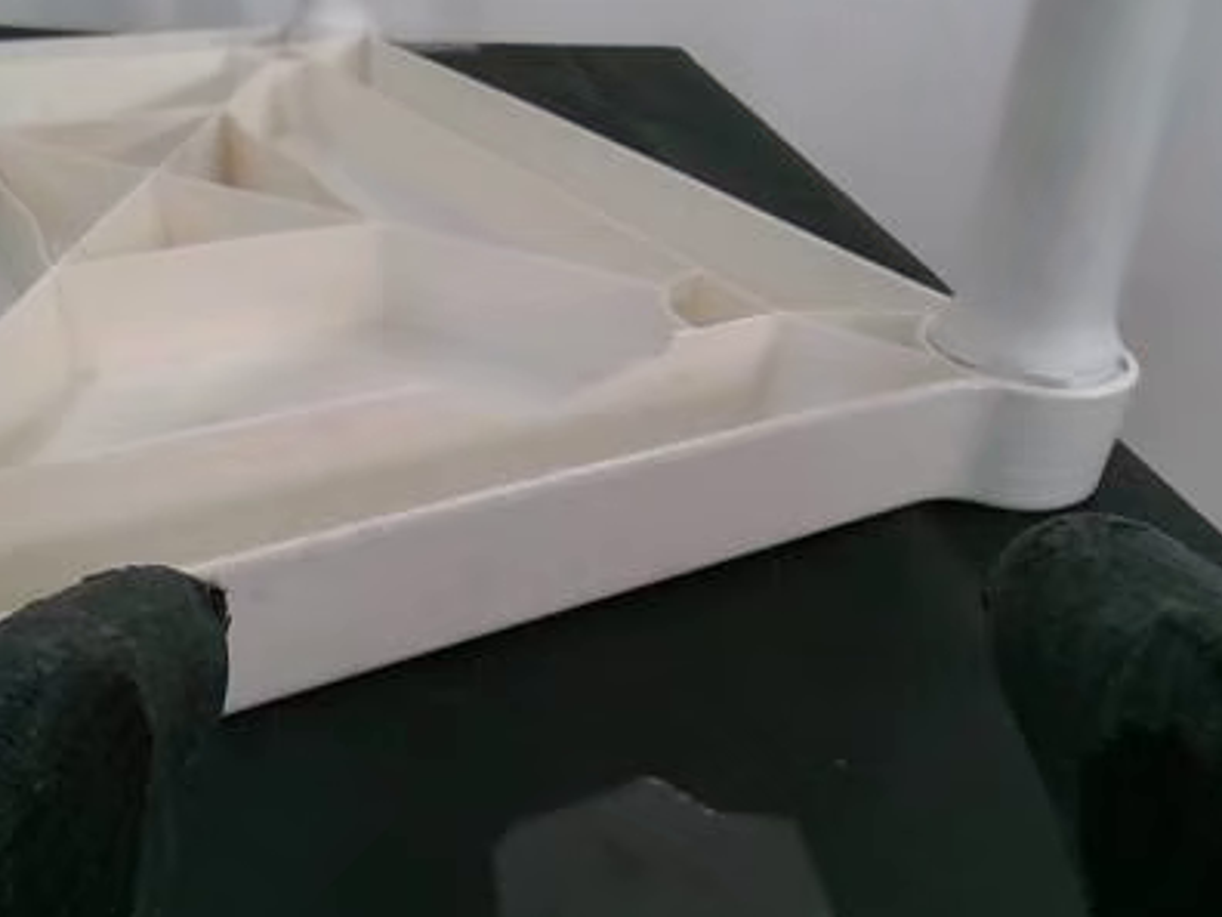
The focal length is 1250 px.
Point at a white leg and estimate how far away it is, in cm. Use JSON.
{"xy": [1032, 316], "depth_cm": 27.7}
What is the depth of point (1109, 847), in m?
0.080
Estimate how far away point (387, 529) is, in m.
0.210
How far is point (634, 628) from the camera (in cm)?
24.9
